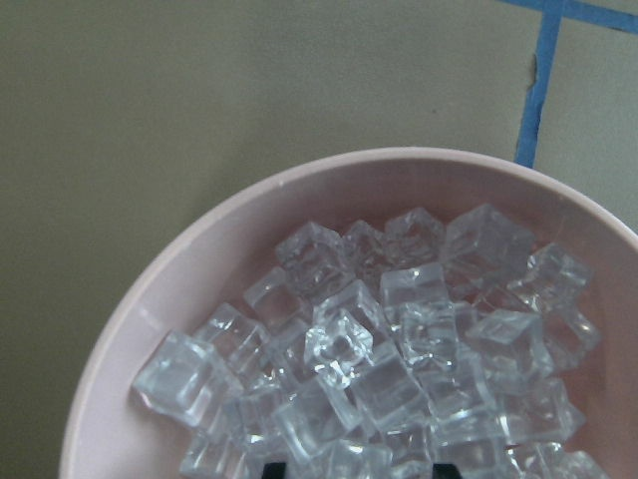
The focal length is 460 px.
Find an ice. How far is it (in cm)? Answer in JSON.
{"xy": [311, 256], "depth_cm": 18.6}
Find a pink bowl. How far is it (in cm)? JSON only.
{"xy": [114, 439], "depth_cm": 14.6}
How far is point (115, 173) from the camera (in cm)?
22.6
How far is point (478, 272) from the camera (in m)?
0.17
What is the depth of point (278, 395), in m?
0.17
